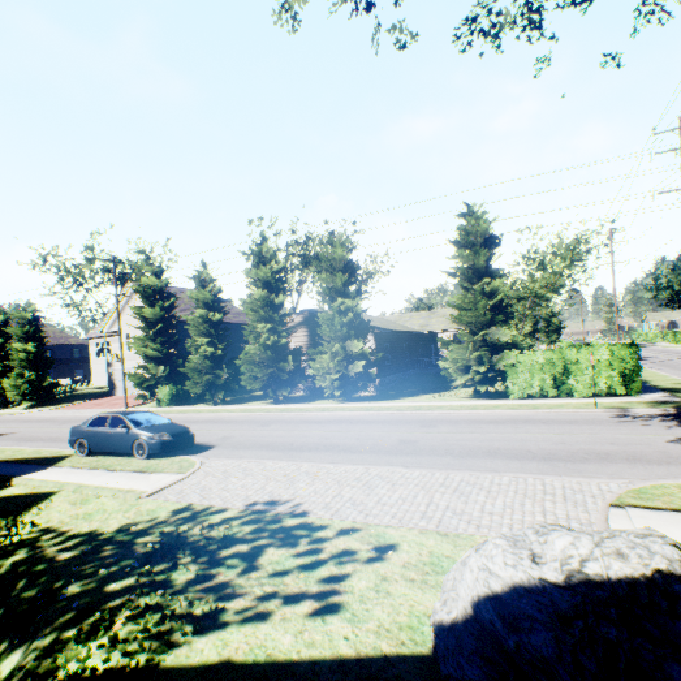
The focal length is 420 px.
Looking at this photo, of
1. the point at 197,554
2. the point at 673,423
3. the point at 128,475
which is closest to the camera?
the point at 197,554

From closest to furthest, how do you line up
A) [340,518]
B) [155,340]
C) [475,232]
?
[340,518] < [475,232] < [155,340]

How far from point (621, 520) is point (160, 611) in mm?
7268

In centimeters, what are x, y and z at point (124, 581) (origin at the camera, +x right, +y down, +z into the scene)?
(-335, 375, 636)

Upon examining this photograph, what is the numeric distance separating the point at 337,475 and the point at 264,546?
12.2 feet

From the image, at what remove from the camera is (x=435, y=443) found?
1358 cm

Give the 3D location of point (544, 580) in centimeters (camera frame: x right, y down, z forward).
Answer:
(195, 229, 386)

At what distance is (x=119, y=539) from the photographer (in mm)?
7964

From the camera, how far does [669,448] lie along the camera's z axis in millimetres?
10884

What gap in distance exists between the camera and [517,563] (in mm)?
3979

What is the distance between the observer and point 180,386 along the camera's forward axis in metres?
32.3

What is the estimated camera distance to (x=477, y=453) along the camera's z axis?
1187cm

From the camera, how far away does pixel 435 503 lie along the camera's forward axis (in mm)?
8344

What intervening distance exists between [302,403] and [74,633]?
75.7 ft

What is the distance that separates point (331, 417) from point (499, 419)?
26.8 feet

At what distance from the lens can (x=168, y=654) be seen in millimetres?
4612

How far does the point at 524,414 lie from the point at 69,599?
1644cm

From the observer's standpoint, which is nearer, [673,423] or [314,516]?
[314,516]

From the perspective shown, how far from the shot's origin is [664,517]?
675cm

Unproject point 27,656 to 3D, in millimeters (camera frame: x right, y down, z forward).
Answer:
(-3908, 3965, 5109)

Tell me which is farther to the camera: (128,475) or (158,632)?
(128,475)

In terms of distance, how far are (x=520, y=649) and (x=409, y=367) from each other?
112ft

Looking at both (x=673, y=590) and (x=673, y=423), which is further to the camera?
(x=673, y=423)
